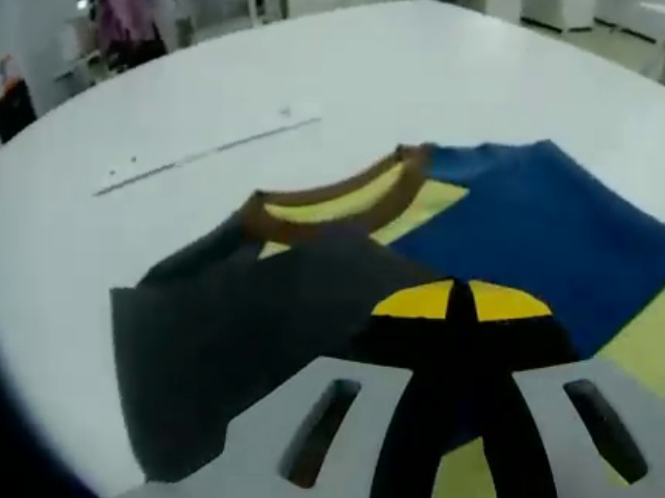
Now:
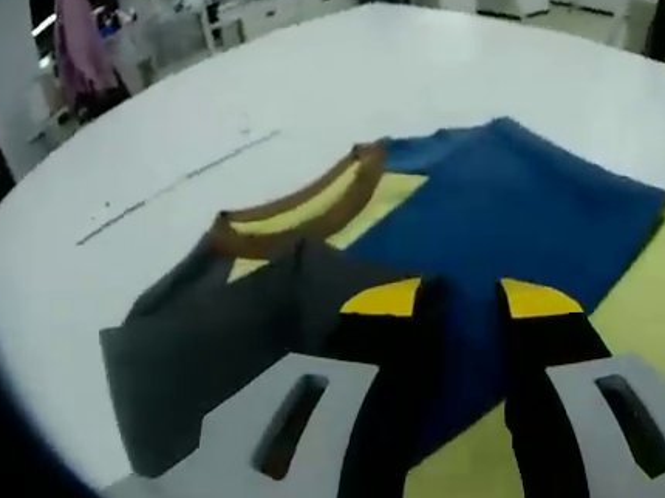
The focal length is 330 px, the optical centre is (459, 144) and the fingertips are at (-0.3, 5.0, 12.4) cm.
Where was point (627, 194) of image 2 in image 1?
[654, 236]
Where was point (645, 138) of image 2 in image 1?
out of view
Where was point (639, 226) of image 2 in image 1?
[660, 269]
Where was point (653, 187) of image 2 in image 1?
out of view
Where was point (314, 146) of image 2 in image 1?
[355, 139]
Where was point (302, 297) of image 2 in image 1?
[332, 292]
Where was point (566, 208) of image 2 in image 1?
[597, 241]
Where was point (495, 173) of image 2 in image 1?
[534, 196]
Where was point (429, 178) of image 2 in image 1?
[469, 191]
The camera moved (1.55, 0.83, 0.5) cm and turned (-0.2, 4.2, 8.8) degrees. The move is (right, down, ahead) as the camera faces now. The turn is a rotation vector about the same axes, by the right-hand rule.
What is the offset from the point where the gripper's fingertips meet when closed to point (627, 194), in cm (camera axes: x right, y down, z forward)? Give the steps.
In image 1: (654, 236)
Lens distortion: too large to triangulate
Estimated depth: about 17.9 cm
Right of the camera: about 10.1 cm
Down from the camera: about 3.0 cm
From the fingertips = (right, down, depth) - fingertips = (10.1, 3.0, 17.9) - (-0.3, 5.0, 12.4) = (10.4, -2.0, 5.5) cm
Is that point where the fingertips would close? no
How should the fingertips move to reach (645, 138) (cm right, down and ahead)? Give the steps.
In image 1: out of view, so can't triangulate
Estimated depth: about 24.9 cm
Right of the camera: about 15.9 cm
Down from the camera: about -0.5 cm
From the fingertips = (right, down, depth) - fingertips = (15.9, -0.5, 24.9) - (-0.3, 5.0, 12.4) = (16.2, -5.5, 12.5) cm
Is that point where the fingertips would close? no
